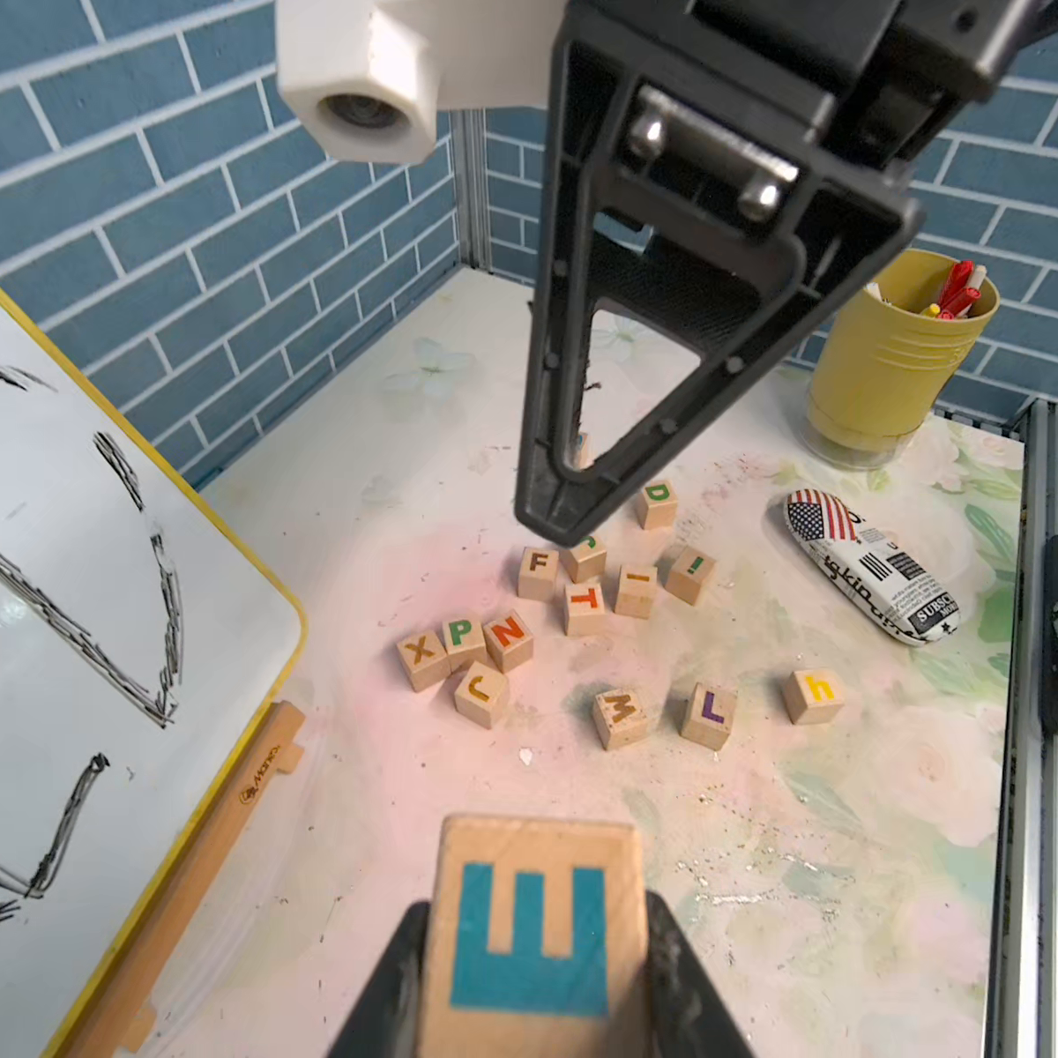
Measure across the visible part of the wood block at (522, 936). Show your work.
True span ~ 3.0 cm
Edge pixels: (427, 936), (647, 936)
Span in pixels = 647 - 427 = 220 px
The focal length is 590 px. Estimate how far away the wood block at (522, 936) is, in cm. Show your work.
Distance = focal length * true span / span in pixels = 590 * 3.0 / 220 = 8.0 cm
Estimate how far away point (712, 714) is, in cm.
41.3
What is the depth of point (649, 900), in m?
0.09
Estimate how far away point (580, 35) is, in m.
0.09
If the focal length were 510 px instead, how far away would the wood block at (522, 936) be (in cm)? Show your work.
Distance = focal length * true span / span in pixels = 510 * 3.0 / 220 = 7.0 cm
